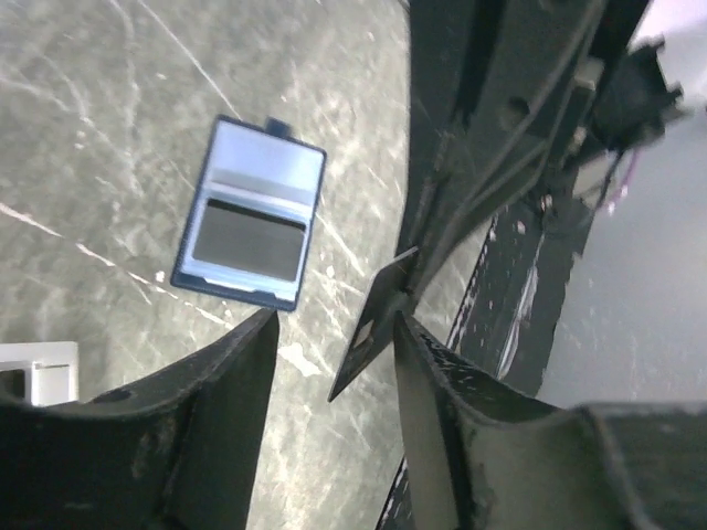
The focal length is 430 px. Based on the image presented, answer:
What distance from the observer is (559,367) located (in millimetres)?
460

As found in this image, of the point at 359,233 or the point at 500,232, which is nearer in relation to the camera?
the point at 359,233

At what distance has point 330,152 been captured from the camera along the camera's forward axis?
1.373ft

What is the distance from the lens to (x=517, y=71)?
124mm

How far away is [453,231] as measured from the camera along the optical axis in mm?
163

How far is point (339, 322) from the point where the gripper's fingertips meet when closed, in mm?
240

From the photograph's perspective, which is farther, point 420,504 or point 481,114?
point 481,114

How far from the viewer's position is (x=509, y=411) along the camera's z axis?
6.7 cm

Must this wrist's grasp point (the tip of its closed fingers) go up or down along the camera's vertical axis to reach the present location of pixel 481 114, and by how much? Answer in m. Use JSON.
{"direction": "up", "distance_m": 0.067}

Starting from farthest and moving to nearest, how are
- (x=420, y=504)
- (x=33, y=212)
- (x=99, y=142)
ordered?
(x=99, y=142) → (x=33, y=212) → (x=420, y=504)

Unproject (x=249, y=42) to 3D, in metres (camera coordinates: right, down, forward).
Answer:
(-0.099, -0.216, 0.411)

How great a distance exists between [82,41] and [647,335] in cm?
66.2

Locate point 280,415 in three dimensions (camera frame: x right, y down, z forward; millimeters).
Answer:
(-59, 121, 352)

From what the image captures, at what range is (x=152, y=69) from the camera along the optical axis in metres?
0.37

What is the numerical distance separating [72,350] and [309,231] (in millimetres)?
198

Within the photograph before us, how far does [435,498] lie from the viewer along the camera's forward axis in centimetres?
7.7

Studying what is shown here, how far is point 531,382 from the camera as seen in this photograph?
1.448 feet

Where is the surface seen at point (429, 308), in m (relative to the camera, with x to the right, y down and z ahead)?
(0.075, 0.040, 0.422)

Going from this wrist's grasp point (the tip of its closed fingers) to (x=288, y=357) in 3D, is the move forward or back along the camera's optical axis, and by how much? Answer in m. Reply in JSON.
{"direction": "forward", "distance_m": 0.215}

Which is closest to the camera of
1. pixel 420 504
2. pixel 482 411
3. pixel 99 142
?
pixel 482 411

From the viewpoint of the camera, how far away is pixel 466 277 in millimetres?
445

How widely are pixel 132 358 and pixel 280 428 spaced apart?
127 millimetres

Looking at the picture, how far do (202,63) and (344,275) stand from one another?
0.23 m

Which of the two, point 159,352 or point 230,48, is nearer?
point 159,352

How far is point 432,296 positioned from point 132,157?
0.29 meters

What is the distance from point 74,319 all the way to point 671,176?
729 mm

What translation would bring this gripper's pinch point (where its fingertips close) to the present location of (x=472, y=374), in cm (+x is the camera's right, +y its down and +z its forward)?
(2.4, 0.3, -6.0)
